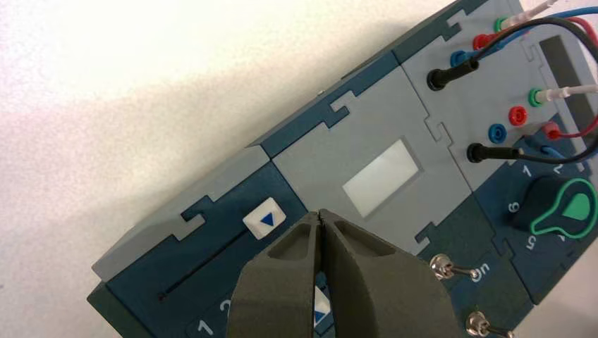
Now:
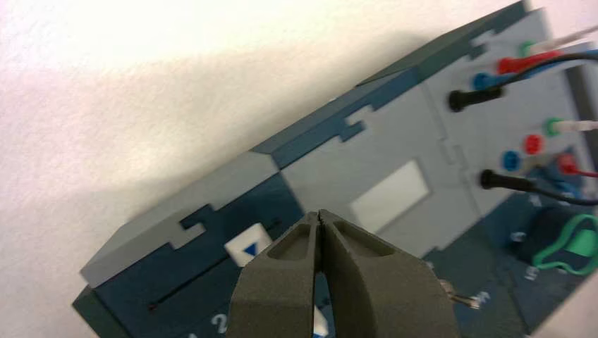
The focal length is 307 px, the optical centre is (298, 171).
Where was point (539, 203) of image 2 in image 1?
[529, 172]
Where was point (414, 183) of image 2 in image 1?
[403, 162]
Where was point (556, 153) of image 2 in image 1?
[542, 122]
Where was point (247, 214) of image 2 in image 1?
[246, 200]
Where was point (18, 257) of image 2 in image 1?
[35, 267]
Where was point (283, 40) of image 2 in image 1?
[268, 41]
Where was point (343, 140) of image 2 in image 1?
[328, 126]
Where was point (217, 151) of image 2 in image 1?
[214, 152]
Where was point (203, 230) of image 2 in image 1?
[203, 221]
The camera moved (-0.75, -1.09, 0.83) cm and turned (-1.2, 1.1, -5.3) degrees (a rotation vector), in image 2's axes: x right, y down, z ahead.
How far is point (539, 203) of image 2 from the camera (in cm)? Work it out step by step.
Match in image 1: (529, 172)
Lens distortion: small
Without the rotation = (529, 172) rotated by (1.2, -1.1, 5.3) degrees = (519, 186)
Parallax in x = 519 - 539 = -20 px
Pixels from centre = 519 - 298 = 221 px
Depth = (focal length · move right - pixels from centre · move ahead) / parallax = (307 · (-0.75) - 221 · 0.83) / (-20) = (-230.25 - 183.43) / (-20) = -413.68 / (-20) = 20.7 cm
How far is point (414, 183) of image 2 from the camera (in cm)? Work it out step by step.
Match in image 1: (403, 162)
Lens distortion: small
Without the rotation = (403, 162) rotated by (1.2, -1.1, 5.3) degrees = (397, 165)
Parallax in y = 165 - 183 = -18 px
Pixels from centre = 165 - 171 = -6 px
Depth = (focal length · move down - pixels from centre · move ahead) / parallax = (307 · (-1.09) - (-6) · 0.83) / (-18) = (-334.63 - (-4.98)) / (-18) = -329.65 / (-18) = 18.3 cm
